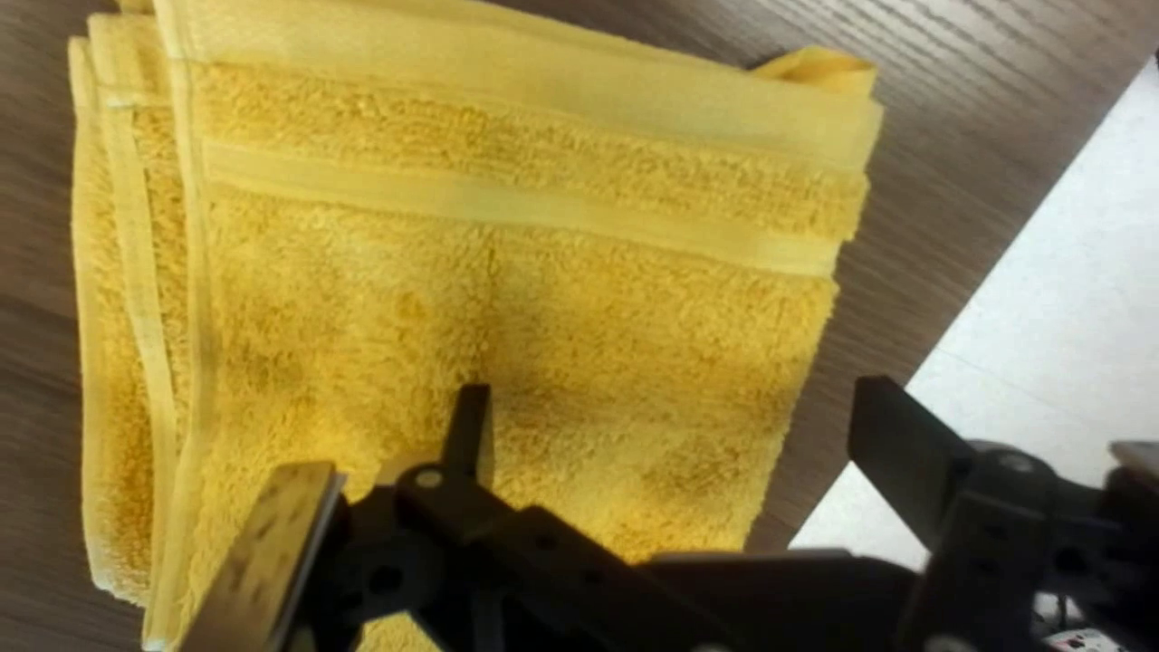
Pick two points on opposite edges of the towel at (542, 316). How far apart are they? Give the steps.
Actual size ≈ 17.8 cm
Edge pixels: (80, 327), (831, 310)
Apparent size = √((831 - 80)² + (327 - 310)²) = 751 px
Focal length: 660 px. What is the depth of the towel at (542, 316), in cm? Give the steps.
Distance from the camera = focal length · actual size / apparent size = 660 · 17.8 / 751 = 15.6 cm
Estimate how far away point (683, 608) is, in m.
0.079
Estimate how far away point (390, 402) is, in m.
0.157
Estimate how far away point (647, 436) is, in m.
0.162
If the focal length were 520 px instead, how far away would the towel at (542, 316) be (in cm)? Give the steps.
Distance from the camera = focal length · actual size / apparent size = 520 · 17.8 / 751 = 12.3 cm
